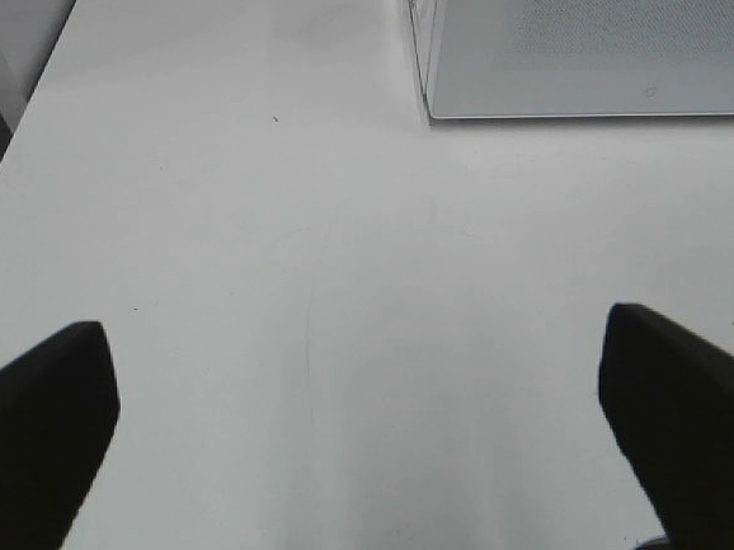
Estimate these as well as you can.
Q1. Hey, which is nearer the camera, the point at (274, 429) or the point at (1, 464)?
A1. the point at (1, 464)

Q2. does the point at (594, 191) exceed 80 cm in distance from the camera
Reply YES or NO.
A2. NO

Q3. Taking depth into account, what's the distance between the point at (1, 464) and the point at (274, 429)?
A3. about 29.4 cm

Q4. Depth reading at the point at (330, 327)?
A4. about 41.6 cm

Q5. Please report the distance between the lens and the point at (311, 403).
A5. about 38.6 cm

